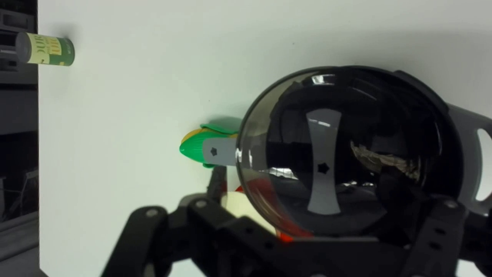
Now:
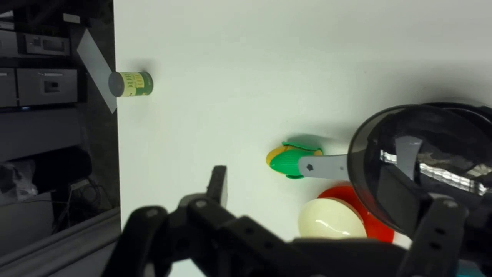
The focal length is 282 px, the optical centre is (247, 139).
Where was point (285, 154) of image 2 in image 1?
[197, 137]
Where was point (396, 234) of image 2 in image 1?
hidden
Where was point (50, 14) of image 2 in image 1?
out of view
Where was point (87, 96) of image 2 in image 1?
hidden
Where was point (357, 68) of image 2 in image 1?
[284, 39]
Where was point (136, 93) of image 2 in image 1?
[50, 60]
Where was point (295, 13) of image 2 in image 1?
out of view
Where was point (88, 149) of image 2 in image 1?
hidden
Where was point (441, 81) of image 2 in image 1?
[373, 57]
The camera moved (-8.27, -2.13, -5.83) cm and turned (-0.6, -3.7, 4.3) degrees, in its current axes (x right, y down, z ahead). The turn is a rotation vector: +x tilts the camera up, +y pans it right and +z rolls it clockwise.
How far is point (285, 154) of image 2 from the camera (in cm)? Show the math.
In image 1: (197, 137)
Lens distortion: small
Without the rotation = (197, 137) rotated by (0.6, 3.7, -4.3) degrees = (215, 137)
Parallax in x = 215 - 285 = -70 px
Pixels from centre = 215 - 247 = -32 px
Depth = (focal length * move right - pixels from centre * move ahead) / parallax = (282 * (-8.27) - (-32) * (-5.83)) / (-70) = (-2332.14 - 186.56) / (-70) = -2518.7 / (-70) = 36.0 cm
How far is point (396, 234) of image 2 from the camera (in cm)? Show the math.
In image 1: hidden, so can't triangulate
Estimated depth ≈ 33.8 cm
